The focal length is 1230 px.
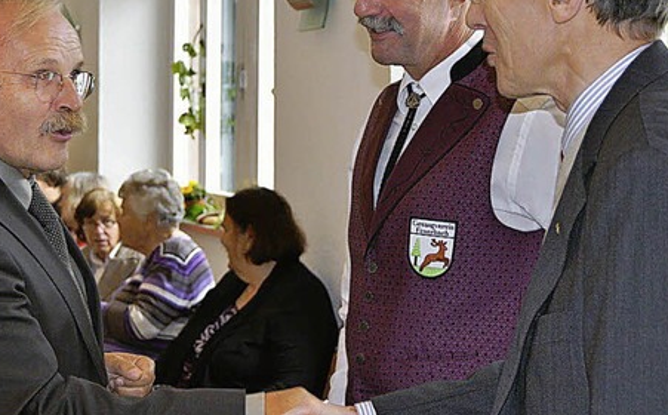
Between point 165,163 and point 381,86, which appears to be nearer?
point 381,86

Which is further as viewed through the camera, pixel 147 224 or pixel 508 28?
pixel 147 224

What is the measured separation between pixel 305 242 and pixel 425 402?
2.04 m

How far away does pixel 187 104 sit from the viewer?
6.25 m

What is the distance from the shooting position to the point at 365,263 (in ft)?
7.21

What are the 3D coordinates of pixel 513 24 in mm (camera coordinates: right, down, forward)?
(205, -210, 1411)

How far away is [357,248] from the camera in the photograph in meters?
2.25

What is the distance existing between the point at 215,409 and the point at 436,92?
72 cm

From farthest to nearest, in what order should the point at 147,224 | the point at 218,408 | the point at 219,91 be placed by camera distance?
the point at 219,91 → the point at 147,224 → the point at 218,408

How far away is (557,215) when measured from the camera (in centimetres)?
130

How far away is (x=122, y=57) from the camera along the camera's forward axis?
640cm

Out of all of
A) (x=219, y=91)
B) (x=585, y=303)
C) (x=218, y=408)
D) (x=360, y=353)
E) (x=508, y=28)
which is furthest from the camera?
(x=219, y=91)

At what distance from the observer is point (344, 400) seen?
2369mm

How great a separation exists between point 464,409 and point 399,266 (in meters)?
0.29

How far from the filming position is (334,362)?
12.6 ft

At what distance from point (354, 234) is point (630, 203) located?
1.15 m

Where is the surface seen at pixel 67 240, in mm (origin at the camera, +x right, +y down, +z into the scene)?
(-440, 55, 2027)

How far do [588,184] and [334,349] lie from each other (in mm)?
2641

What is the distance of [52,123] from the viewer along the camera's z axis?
194 cm

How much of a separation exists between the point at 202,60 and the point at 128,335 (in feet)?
6.07

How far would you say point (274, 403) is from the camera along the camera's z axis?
75.3 inches

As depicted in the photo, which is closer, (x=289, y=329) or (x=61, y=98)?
(x=61, y=98)

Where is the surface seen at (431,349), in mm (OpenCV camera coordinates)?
(166, 240, 2101)
